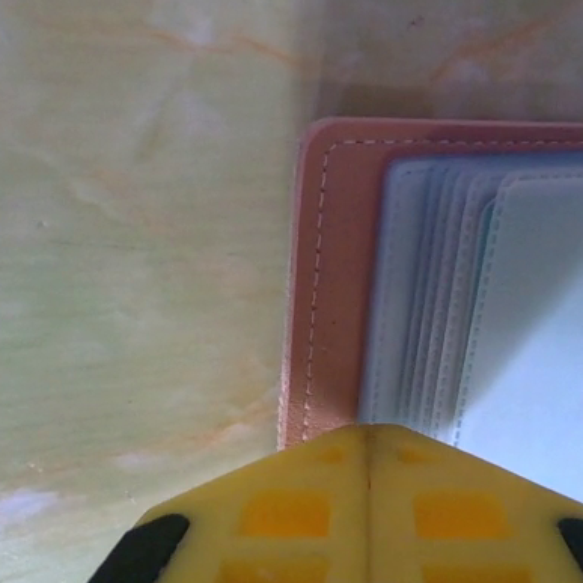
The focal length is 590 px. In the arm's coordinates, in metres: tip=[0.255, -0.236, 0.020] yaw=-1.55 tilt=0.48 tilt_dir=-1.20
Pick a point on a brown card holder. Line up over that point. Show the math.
Brown card holder: pixel (348, 152)
Spot straight below the gripper: (369, 419)
Offset right in the image ≈ -0.002 m
Offset up in the image ≈ 0.043 m
Image right, in the arm's axes = (cos(yaw), sin(yaw)) = (cos(-1.55), sin(-1.55)) = (0.021, -1.000)
Image up, in the arm's axes = (-sin(yaw), cos(yaw)) = (1.000, 0.021)
Move = offset right × image right + offset up × image up = -0.002 × (0.021, -1.000) + 0.043 × (1.000, 0.021) = (0.043, 0.003) m
Goal = tip + move = (0.255, -0.236) + (0.043, 0.003) = (0.298, -0.233) m
Length of the move = √(0.043² + 0.003²) = 0.043 m
Lined up already (within 0.02 m)? 0.043 ≥ 0.02, so no
